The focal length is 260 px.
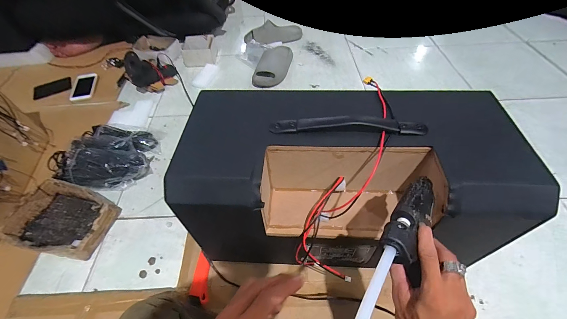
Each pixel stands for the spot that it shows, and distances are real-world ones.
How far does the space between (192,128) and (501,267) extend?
2.467 feet

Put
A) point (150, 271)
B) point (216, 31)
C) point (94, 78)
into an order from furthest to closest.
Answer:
point (216, 31) → point (94, 78) → point (150, 271)

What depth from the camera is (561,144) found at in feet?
2.796

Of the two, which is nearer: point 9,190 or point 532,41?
point 9,190

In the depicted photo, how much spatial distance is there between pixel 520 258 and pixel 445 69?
0.810m

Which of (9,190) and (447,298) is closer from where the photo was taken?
(447,298)

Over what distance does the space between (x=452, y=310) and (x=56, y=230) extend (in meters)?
0.883

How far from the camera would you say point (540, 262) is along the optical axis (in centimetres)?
60.3

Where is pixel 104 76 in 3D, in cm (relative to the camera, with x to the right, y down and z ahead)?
(-80.4, -37.3, 115.7)

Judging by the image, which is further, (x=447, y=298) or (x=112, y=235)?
(x=112, y=235)

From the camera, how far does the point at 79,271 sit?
24.78 inches

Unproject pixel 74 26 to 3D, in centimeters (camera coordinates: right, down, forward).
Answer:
(-106.0, -67.4, 130.7)

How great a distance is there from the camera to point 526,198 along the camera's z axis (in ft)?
1.313

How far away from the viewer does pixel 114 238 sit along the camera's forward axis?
2.218ft

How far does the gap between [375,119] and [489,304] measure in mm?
490

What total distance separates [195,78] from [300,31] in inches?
23.90

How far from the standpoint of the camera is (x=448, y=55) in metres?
1.189

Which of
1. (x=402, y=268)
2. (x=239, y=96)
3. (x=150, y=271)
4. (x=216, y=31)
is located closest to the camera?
(x=402, y=268)

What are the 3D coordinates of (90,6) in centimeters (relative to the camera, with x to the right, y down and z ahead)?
(-98.8, -78.1, 131.8)

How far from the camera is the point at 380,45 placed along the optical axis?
1.268 m

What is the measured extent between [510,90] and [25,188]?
1.720 metres

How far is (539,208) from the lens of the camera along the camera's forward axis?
385 mm

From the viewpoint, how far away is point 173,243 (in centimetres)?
65.8
